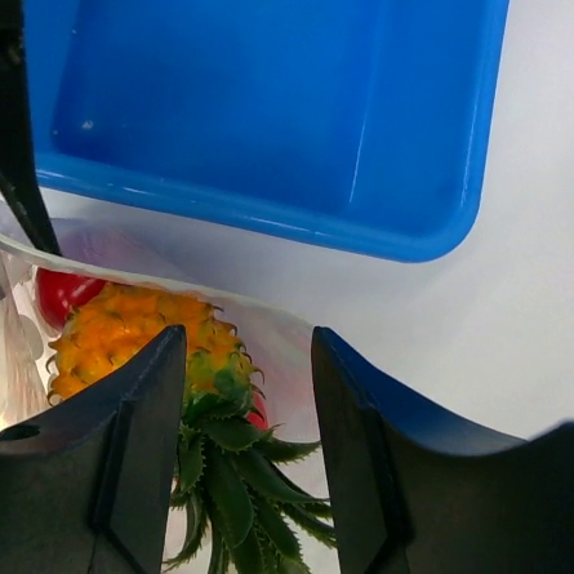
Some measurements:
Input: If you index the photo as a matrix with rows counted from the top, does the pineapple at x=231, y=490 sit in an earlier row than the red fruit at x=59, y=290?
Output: no
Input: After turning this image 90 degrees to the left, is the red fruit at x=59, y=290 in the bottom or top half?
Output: bottom
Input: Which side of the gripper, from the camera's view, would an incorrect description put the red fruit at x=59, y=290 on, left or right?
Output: right
